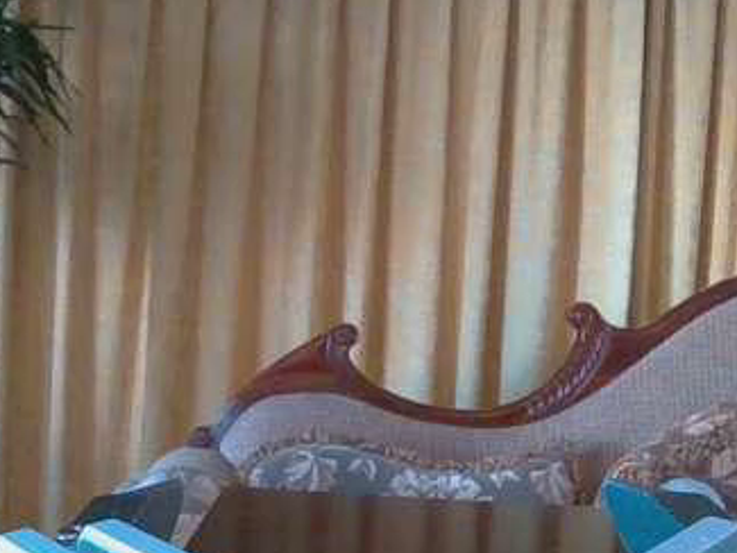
the point at (250, 7) camera range: 261 cm
the point at (112, 184) camera distance: 261 cm
the point at (171, 424) distance to camera: 262 cm
sensor-to-point at (246, 114) distance: 261 cm
